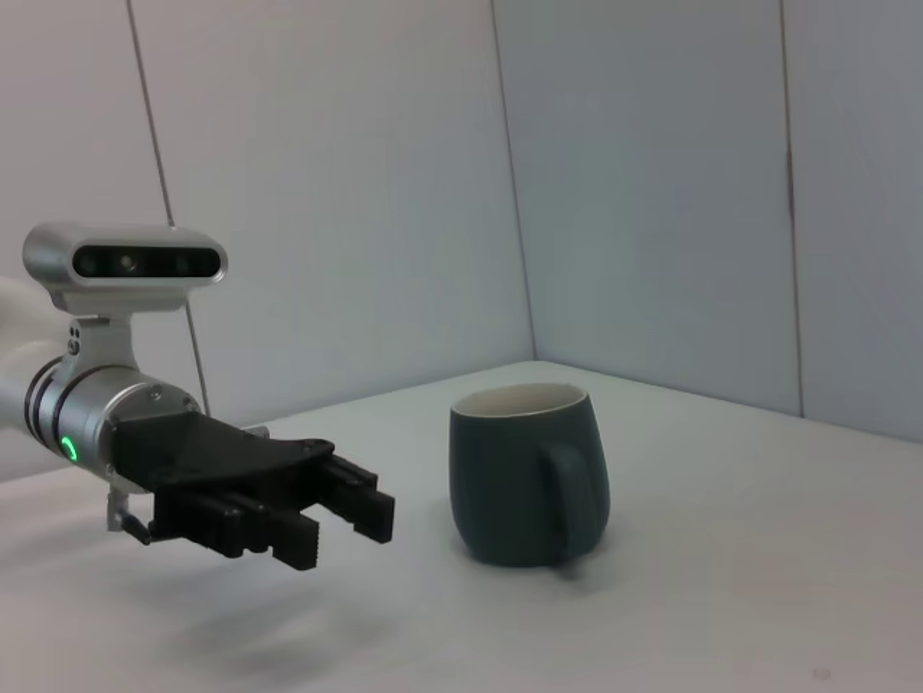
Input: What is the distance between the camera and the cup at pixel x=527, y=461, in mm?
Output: Relative to the camera, the cup at pixel x=527, y=461 sits at a depth of 481 mm.
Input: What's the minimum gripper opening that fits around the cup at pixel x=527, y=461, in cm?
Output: The cup at pixel x=527, y=461 has a width of 9.0 cm.
